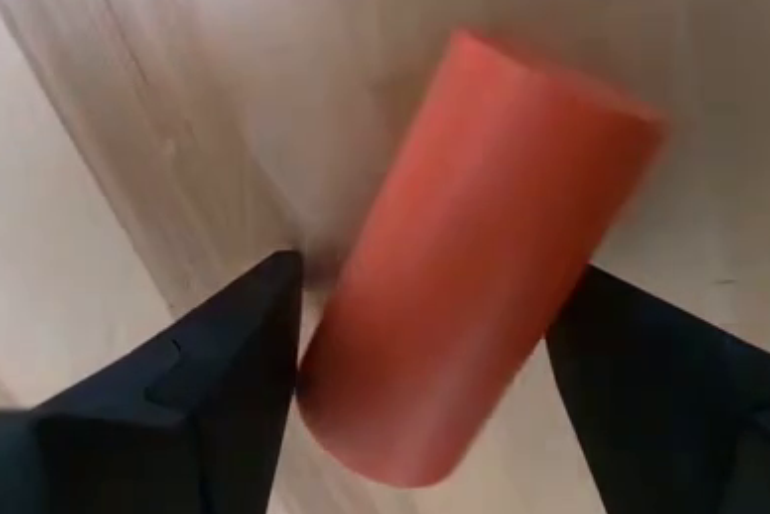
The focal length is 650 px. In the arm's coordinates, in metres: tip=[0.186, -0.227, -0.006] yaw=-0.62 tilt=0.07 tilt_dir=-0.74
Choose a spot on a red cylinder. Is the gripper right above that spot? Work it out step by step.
Red cylinder: at (475, 253)
Going straight down, the gripper lands at: (420, 290)
Error right in the image ≈ 0.001 m
Error up in the image ≈ 0.021 m
Image right, in the arm's axes = (cos(yaw), sin(yaw)) = (cos(-0.62), sin(-0.62)) = (0.814, -0.581)
Image up, in the arm's axes = (-sin(yaw), cos(yaw)) = (0.581, 0.814)
Move = error right × image right + error up × image up = 0.001 × (0.814, -0.581) + 0.021 × (0.581, 0.814) = (0.013, 0.017) m
Target = tip + move = (0.186, -0.227) + (0.013, 0.017) = (0.199, -0.210) m
Length of the move = √(0.013² + 0.017²) = 0.021 m
Lined up (within 0.02 m)? 0.021 ≥ 0.02, so no
